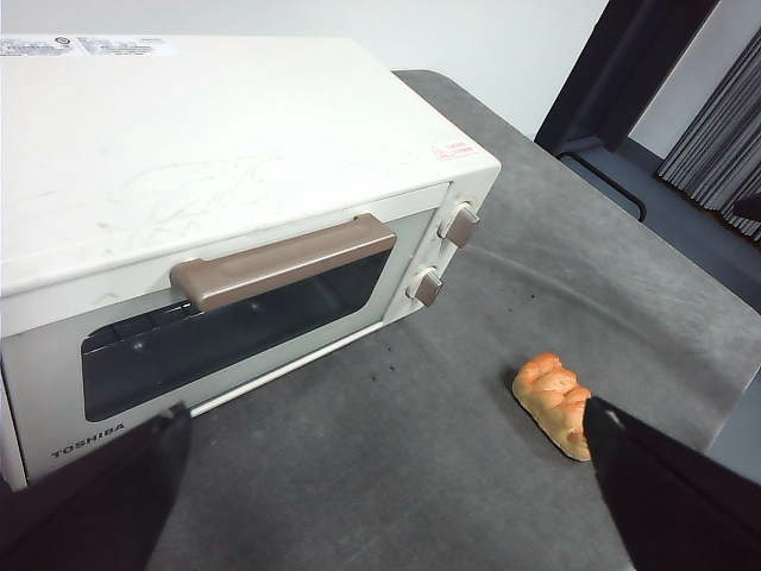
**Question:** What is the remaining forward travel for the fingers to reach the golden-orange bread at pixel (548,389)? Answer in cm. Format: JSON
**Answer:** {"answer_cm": 34.4}

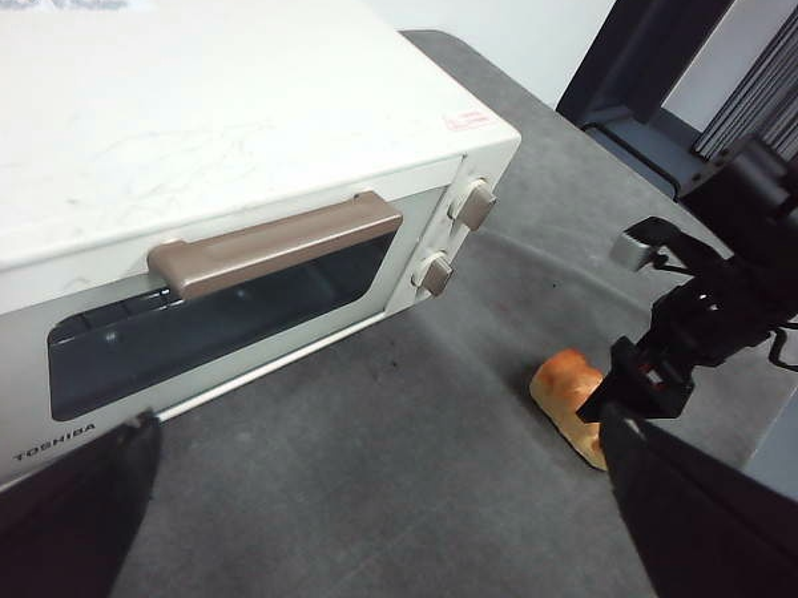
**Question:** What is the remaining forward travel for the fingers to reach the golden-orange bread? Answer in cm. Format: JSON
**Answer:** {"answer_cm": 34.9}

